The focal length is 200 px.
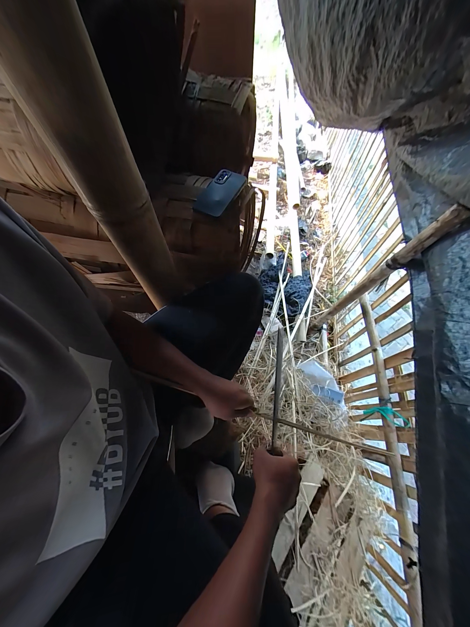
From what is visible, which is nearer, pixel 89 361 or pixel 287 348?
pixel 89 361

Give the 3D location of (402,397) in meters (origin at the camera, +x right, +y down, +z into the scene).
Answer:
(0.624, 0.312, 0.764)

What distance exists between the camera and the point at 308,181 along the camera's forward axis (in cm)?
235.9

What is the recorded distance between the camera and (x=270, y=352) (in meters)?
1.274

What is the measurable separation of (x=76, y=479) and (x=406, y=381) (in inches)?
37.92

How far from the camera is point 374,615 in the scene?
83.0 cm

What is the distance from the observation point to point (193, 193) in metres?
0.521

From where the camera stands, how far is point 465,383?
0.418 m

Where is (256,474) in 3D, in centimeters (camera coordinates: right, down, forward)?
(4.0, 29.1, 37.2)

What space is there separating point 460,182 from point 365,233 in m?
0.856

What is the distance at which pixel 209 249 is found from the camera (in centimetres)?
50.7

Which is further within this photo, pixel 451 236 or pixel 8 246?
pixel 451 236

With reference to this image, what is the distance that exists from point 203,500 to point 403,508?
60.8cm

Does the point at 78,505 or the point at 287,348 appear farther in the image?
the point at 287,348

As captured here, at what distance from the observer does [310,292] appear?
4.566ft

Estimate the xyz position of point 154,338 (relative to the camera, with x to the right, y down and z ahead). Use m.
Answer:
(-0.165, 0.052, 0.418)

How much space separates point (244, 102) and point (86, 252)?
2.266 feet

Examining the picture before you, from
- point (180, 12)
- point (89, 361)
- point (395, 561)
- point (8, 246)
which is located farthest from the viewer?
point (395, 561)

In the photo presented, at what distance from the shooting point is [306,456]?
75.9 cm

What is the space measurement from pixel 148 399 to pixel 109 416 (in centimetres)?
7.7

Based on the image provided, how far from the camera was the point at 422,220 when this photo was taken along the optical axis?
73.7 cm

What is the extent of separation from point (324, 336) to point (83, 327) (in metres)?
1.284

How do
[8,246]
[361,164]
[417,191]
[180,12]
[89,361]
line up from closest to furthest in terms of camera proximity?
[8,246], [89,361], [180,12], [417,191], [361,164]
